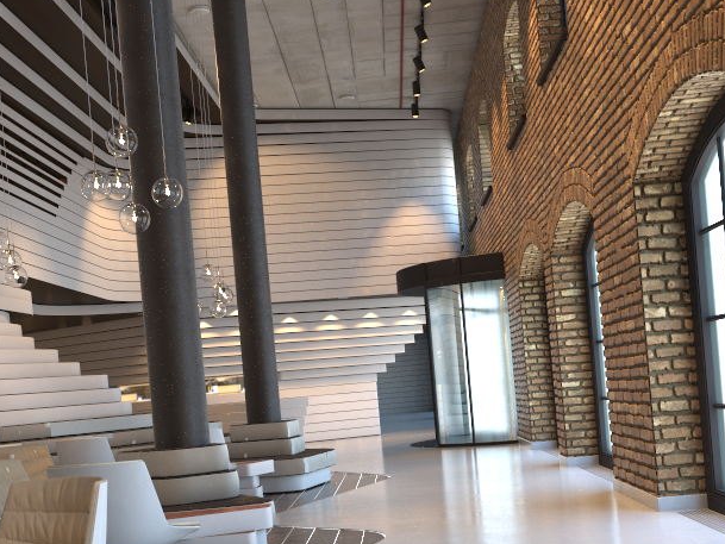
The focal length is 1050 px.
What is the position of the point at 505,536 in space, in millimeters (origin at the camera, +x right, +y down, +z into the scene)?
(894, 1644, 6436)

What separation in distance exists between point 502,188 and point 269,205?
6030 millimetres

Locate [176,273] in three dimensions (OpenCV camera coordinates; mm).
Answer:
(-1230, 10, 6966)

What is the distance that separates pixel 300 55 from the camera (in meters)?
16.6

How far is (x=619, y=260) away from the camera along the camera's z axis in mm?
7794

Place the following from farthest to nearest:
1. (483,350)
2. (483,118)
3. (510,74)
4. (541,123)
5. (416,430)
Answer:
(416,430) → (483,118) → (483,350) → (510,74) → (541,123)

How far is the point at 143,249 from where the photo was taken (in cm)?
700

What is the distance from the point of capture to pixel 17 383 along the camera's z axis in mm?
11787

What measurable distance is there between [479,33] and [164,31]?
32.5ft

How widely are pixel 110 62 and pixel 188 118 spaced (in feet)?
11.2

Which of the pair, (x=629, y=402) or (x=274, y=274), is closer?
(x=629, y=402)

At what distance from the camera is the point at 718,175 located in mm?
6613

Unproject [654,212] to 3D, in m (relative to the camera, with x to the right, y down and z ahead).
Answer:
(1.95, -0.39, 7.20)

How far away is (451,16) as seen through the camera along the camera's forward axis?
1551cm

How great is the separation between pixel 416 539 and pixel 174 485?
62.4 inches

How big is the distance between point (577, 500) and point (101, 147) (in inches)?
484

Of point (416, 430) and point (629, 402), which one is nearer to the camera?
point (629, 402)

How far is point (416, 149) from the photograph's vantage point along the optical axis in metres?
20.3

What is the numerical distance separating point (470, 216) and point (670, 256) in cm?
1363

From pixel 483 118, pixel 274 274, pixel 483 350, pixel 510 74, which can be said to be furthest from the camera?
pixel 274 274

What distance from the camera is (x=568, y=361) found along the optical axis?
10.9m

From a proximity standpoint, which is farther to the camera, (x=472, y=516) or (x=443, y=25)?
(x=443, y=25)

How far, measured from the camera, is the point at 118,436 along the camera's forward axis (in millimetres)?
12006
